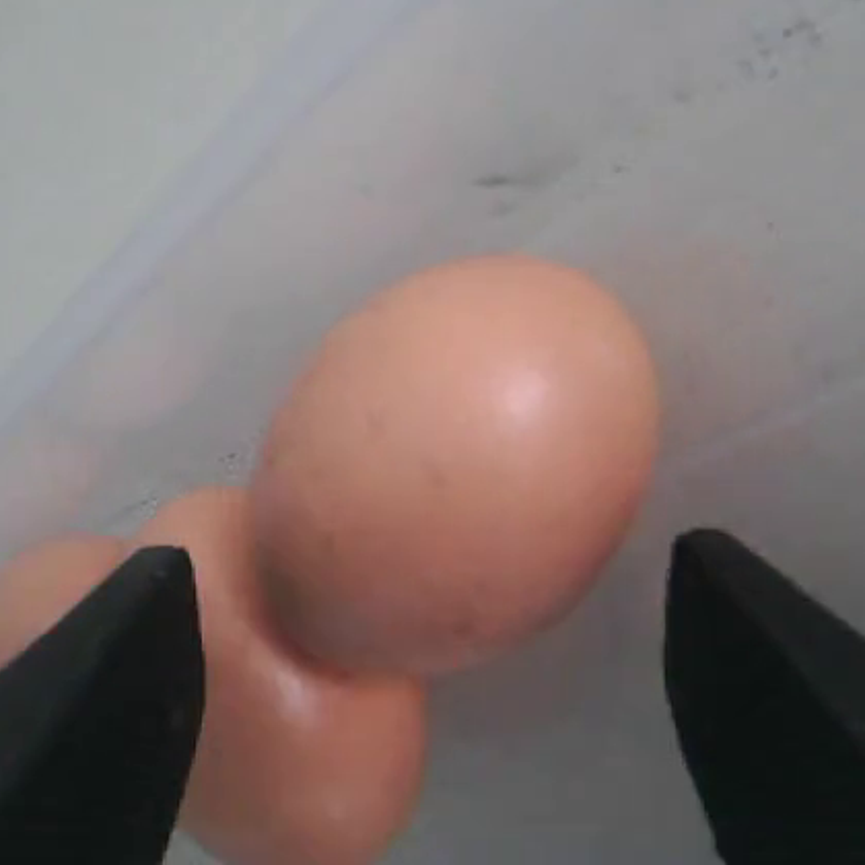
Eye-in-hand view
Could you tell me the width of the brown egg at x=454, y=472? (in cm)
4.3 centimetres.
What's the range from the camera to the brown egg at x=454, y=472? (in cm)
10.9 centimetres.
